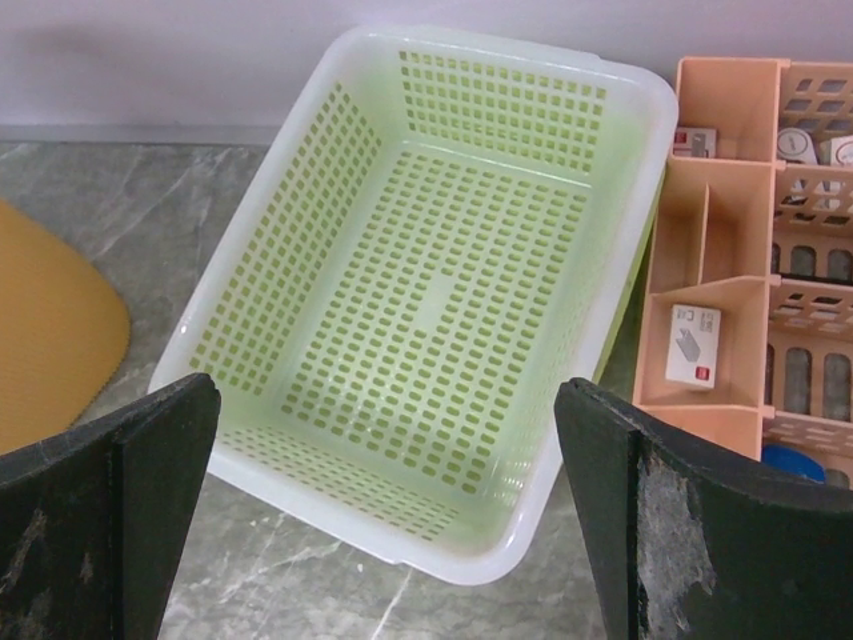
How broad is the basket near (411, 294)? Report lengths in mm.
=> about 268 mm
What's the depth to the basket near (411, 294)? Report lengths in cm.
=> about 47.7 cm
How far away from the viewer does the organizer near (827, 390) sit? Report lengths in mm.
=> about 397 mm
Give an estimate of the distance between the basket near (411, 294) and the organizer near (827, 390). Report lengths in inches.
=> about 12.1 in
